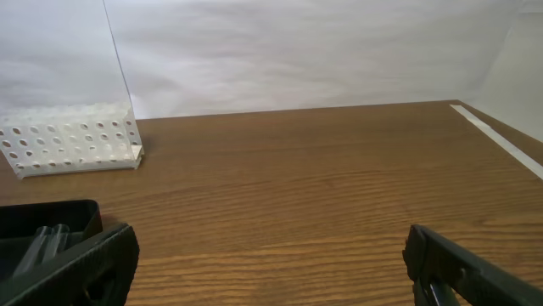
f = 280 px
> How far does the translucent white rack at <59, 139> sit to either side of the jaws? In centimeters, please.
33.4 centimeters to the left
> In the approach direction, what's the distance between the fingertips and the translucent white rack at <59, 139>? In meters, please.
0.266 meters
